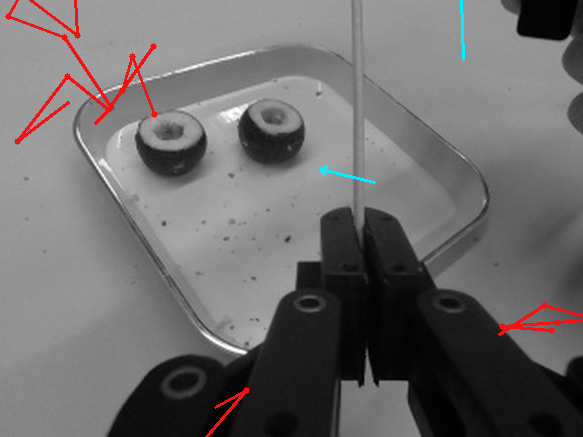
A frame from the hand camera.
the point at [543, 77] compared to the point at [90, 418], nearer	the point at [90, 418]
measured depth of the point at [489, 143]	9.3 in
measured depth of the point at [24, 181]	6.8 in
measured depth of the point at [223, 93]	8.6 in
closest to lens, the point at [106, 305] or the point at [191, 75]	the point at [106, 305]
